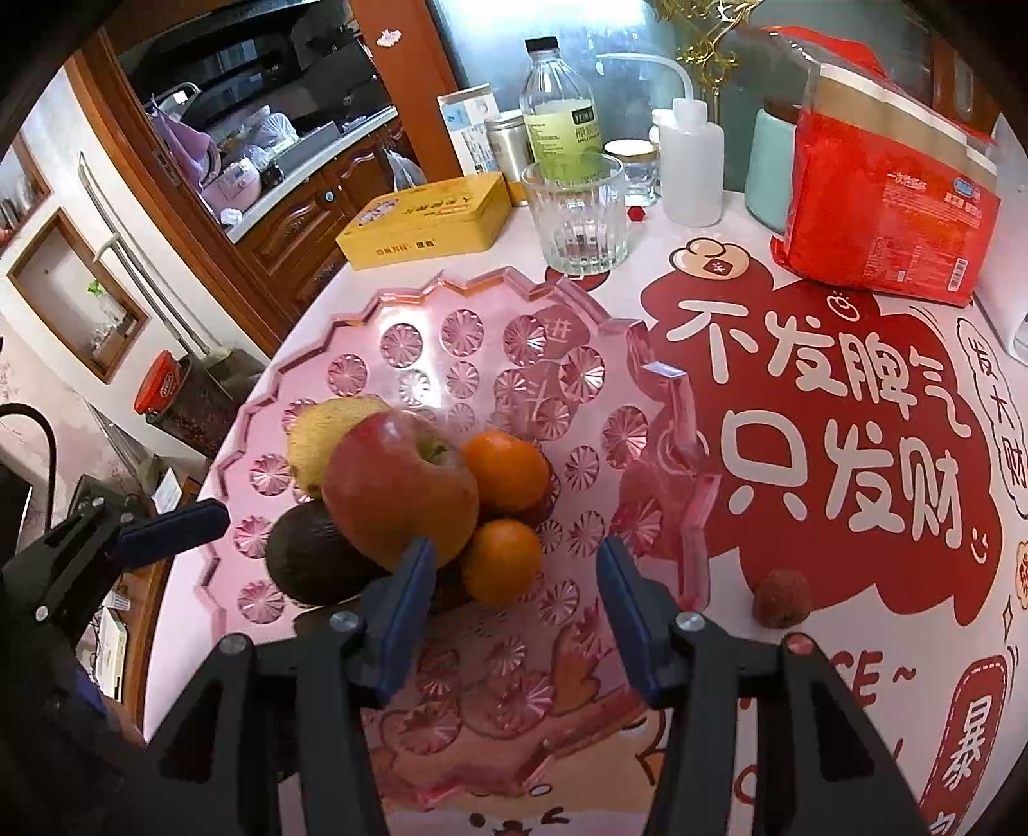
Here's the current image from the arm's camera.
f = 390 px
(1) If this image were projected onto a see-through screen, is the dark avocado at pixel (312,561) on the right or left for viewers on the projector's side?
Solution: Left
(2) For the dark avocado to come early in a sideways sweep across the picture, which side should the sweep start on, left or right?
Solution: Left
